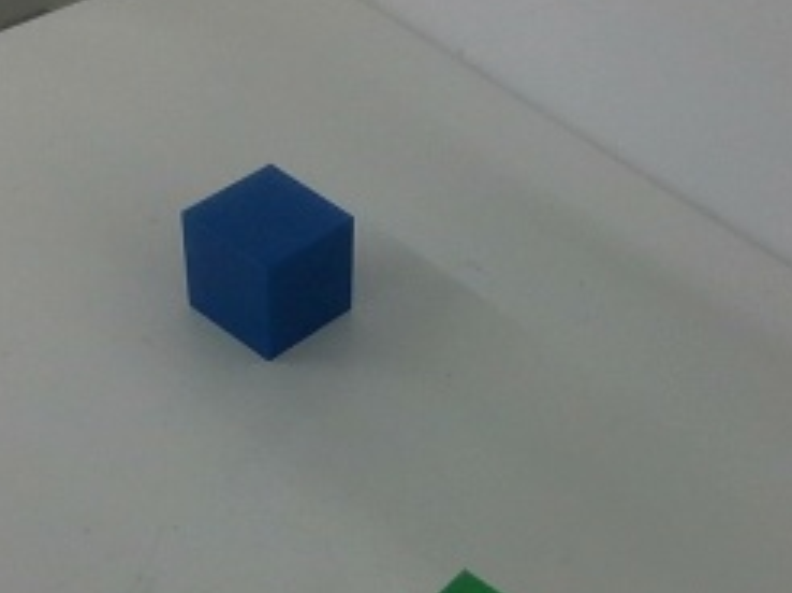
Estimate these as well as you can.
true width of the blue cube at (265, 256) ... 8.1cm.
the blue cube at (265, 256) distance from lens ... 57.3cm.
